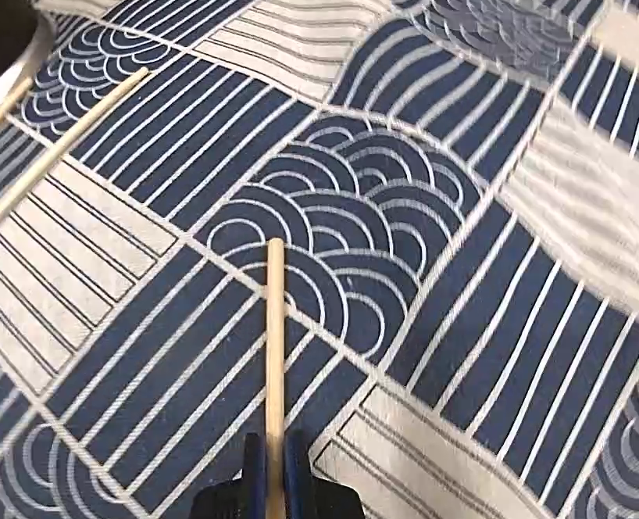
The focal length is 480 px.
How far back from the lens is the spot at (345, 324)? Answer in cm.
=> 14.0cm
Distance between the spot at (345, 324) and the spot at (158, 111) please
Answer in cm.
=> 11.8cm
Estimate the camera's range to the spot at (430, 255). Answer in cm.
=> 15.0cm
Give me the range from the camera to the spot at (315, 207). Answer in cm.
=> 15.9cm
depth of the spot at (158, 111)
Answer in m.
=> 0.185m
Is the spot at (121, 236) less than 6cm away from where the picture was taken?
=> no
